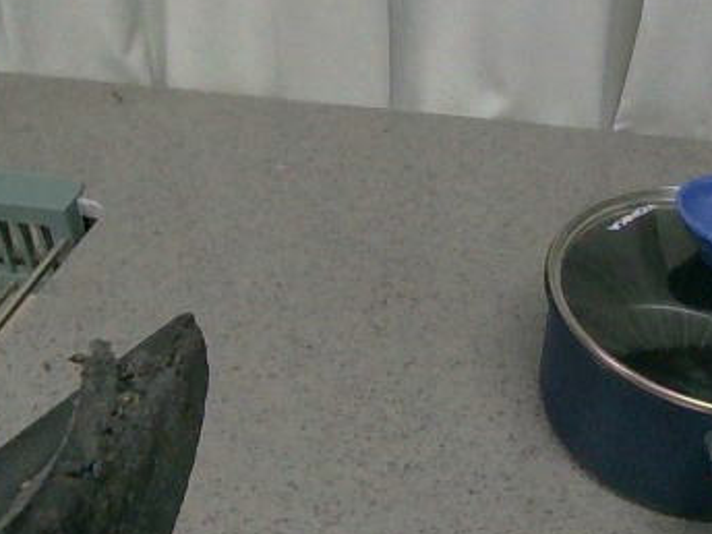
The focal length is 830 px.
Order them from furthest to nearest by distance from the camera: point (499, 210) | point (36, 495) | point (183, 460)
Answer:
point (499, 210) → point (183, 460) → point (36, 495)

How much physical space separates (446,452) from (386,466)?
3.2 cm

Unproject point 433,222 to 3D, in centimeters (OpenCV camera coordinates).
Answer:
(5.7, -3.2, 59.7)

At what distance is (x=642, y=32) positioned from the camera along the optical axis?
62.1 centimetres

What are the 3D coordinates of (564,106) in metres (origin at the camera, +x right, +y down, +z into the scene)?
(0.179, -0.138, 0.690)

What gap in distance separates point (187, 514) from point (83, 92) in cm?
47.2

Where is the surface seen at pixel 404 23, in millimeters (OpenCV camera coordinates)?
(41, -205, 686)

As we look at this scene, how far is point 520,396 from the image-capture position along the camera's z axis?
0.46m

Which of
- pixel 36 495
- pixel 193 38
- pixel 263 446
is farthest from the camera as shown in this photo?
pixel 193 38

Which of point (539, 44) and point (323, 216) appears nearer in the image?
point (323, 216)

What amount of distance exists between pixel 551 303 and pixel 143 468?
0.33 metres

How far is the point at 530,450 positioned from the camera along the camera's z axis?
435 mm

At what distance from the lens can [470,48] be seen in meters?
0.68

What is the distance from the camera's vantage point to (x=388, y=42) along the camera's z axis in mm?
691

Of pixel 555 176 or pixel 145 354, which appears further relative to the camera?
pixel 555 176

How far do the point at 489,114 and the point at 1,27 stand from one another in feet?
1.49

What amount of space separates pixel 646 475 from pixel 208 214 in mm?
358

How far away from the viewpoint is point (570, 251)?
428 millimetres

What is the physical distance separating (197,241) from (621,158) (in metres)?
0.34

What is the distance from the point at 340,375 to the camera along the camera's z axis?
48.1 centimetres

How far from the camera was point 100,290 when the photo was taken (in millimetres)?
550

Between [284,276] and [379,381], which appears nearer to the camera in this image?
[379,381]

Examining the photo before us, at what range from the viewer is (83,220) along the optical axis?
2.110 ft
